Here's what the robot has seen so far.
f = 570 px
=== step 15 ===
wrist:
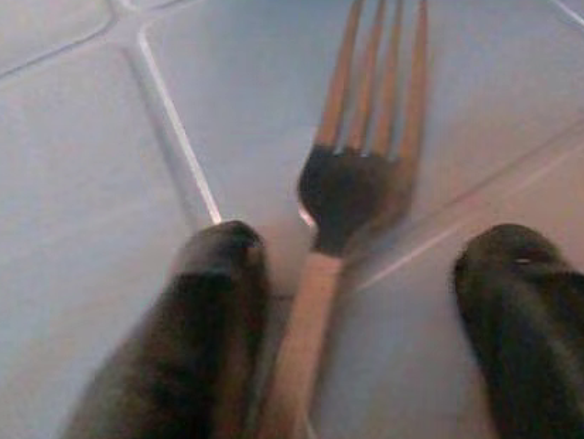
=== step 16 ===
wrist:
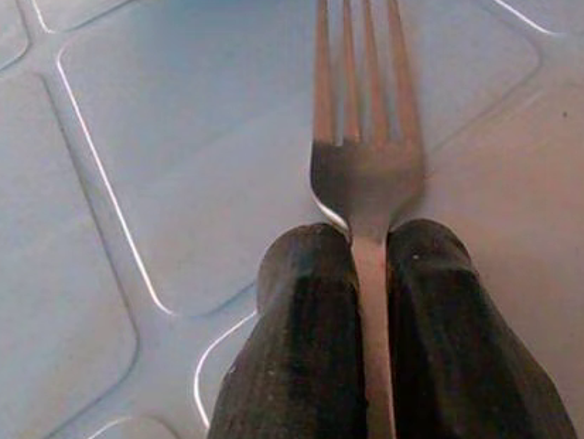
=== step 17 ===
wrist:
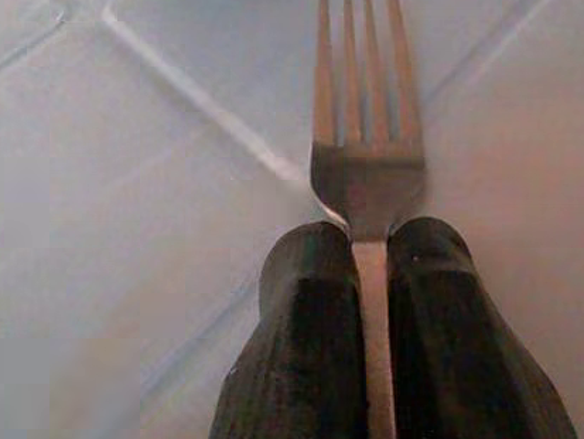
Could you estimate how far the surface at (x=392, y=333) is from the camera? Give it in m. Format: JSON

{"value_m": 0.080}

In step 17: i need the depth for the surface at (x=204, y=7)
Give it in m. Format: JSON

{"value_m": 0.171}

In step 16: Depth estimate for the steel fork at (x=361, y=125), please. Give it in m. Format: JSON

{"value_m": 0.130}

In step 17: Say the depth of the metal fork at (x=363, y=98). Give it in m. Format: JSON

{"value_m": 0.132}

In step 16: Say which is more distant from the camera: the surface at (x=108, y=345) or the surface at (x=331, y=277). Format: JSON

{"value": "surface at (x=108, y=345)"}

